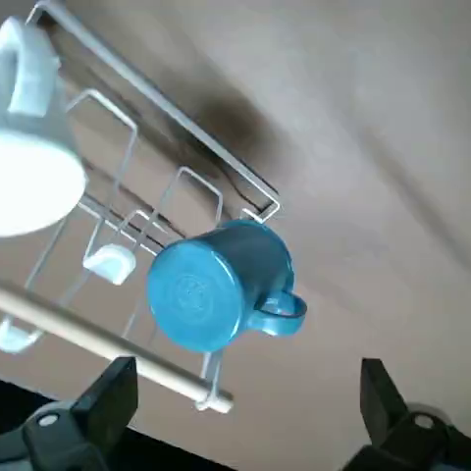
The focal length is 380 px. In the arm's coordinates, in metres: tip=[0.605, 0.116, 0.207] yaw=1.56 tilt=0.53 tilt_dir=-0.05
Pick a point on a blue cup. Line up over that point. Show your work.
Blue cup: pixel (219, 285)
Spot straight below the gripper: (269, 151)
Offset right in the image ≈ -0.021 m
Offset up in the image ≈ -0.004 m
Image right, in the arm's axes = (cos(yaw), sin(yaw)) = (cos(1.56), sin(1.56)) = (0.011, 1.000)
Image up, in the arm's axes = (-sin(yaw), cos(yaw)) = (-1.000, 0.011)
Move = offset right * image right + offset up * image up = -0.021 * (0.011, 1.000) + (-0.004) * (-1.000, 0.011) = (0.004, -0.021) m
Target = tip + move = (0.605, 0.116) + (0.004, -0.021) = (0.609, 0.095) m
Distance to move = sqrt(0.004^2 + (-0.021)^2) = 0.021 m
Already lined up (within 0.02 m)? 0.021 >= 0.02, so no
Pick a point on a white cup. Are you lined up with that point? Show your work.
White cup: pixel (9, 167)
Spot straight below the gripper: (269, 151)
Offset right in the image ≈ -0.099 m
Offset up in the image ≈ 0.067 m (as if seen from straight overhead; perspective puts the point's pixel below the landing spot)
Image right, in the arm's axes = (cos(yaw), sin(yaw)) = (cos(1.56), sin(1.56)) = (0.011, 1.000)
Image up, in the arm's axes = (-sin(yaw), cos(yaw)) = (-1.000, 0.011)
Move = offset right * image right + offset up * image up = -0.099 * (0.011, 1.000) + 0.067 * (-1.000, 0.011) = (-0.068, -0.098) m
Target = tip + move = (0.605, 0.116) + (-0.068, -0.098) = (0.537, 0.018) m
Distance to move = sqrt((-0.068)^2 + (-0.098)^2) = 0.119 m
Lined up (within 0.02 m)? 0.119 >= 0.02, so no
